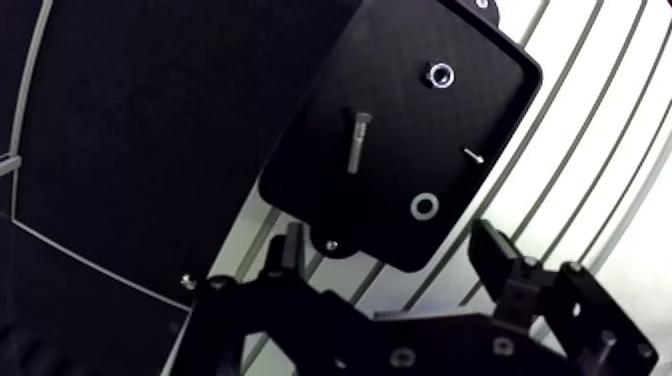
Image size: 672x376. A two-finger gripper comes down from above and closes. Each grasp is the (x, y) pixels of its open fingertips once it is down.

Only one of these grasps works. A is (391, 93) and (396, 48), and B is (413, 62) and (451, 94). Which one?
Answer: B

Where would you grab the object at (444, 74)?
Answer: [[432, 101], [438, 48]]

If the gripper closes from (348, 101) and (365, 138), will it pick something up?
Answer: No

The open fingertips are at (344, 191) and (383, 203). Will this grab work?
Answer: No

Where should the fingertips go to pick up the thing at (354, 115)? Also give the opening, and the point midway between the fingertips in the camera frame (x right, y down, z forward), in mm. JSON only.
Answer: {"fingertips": [[333, 143], [375, 154]], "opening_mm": 33, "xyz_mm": [24, -32, 281]}

